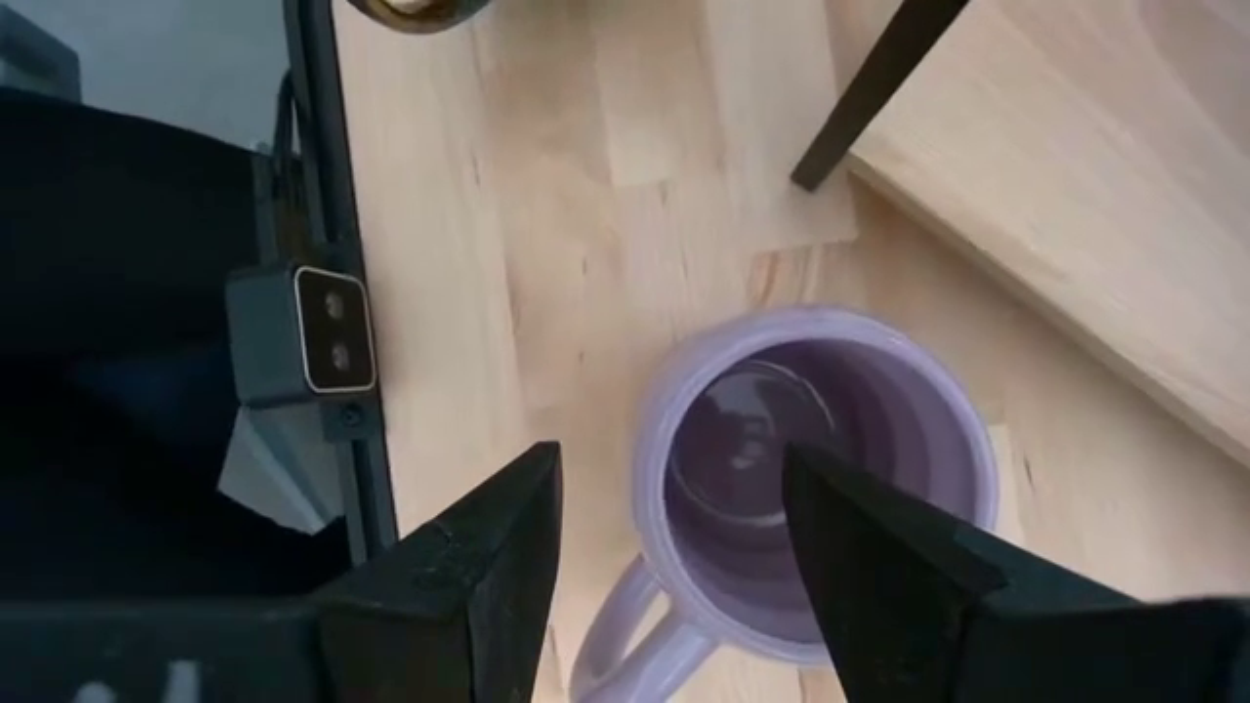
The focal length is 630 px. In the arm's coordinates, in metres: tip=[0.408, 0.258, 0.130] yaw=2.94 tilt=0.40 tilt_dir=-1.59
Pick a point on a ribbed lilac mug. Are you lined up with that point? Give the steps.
Ribbed lilac mug: at (743, 440)
Spot straight below the gripper: (678, 444)
Offset right in the picture ≈ 0.027 m
Offset up in the picture ≈ -0.010 m
Picture right, in the arm's axes = (cos(yaw), sin(yaw)) = (cos(2.94), sin(2.94)) = (-0.980, 0.200)
Picture up, in the arm's axes = (-sin(yaw), cos(yaw)) = (-0.200, -0.980)
Move = offset right × picture right + offset up × picture up = 0.027 × (-0.980, 0.200) + (-0.010) × (-0.200, -0.980) = (-0.024, 0.015) m
Goal = tip + move = (0.408, 0.258) + (-0.024, 0.015) = (0.384, 0.273) m
Distance to move = √((-0.024)² + 0.015²) = 0.028 m
Lined up (within 0.02 m)? 0.028 ≥ 0.02, so no
